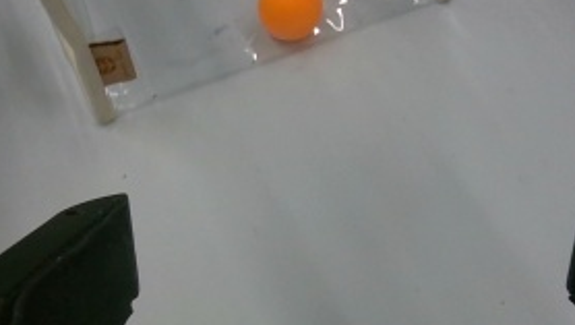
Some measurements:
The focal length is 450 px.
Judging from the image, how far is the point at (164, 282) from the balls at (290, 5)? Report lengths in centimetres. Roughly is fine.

about 17 centimeters

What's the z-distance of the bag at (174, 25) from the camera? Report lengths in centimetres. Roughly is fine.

about 30 centimeters

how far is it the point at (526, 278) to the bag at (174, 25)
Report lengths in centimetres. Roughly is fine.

about 26 centimeters

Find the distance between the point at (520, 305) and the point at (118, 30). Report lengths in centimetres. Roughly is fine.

about 29 centimeters

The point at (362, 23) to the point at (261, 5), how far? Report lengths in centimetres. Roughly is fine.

about 7 centimeters

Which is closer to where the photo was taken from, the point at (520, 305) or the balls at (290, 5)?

the point at (520, 305)

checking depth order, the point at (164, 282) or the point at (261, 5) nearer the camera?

the point at (164, 282)

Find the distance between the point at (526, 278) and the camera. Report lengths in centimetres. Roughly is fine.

about 23 centimeters

